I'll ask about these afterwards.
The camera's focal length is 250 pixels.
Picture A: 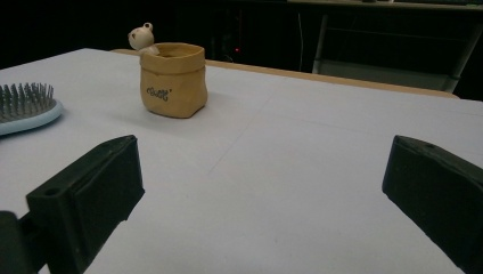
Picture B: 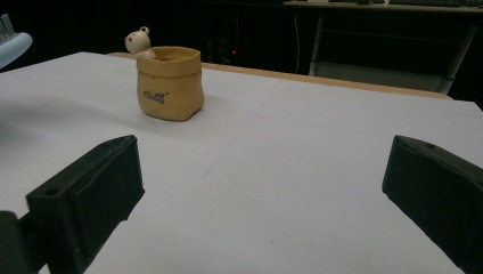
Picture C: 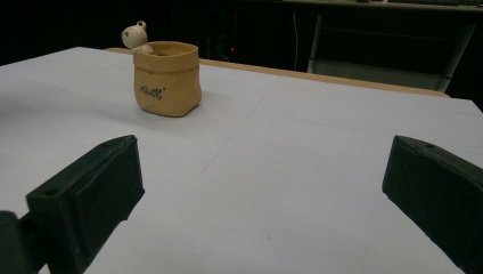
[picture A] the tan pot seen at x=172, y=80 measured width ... 7.7 cm
